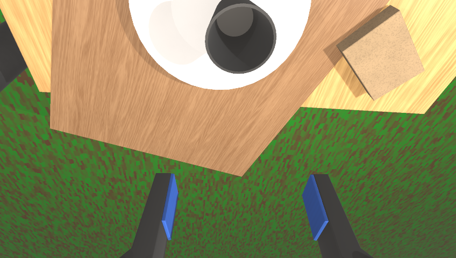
Aligning the TCP with the plate @ x=185, y=37 requires a shift to the left.
Relative to the camera, the cup @ x=240, y=36 sits at a depth of three hundred thirty-five millimetres.
Measured from the fingertips, the spot at pixel x=416, y=26 is three hundred ninety millimetres away.
Seen from the wrist camera, the box @ x=382, y=53 is offset from the fingertips by two hundred fifteen millimetres to the right.
Lining my fingers up with the spot at pixel x=354, y=29 takes a sideways move of one hundred seventy-four millimetres to the right.
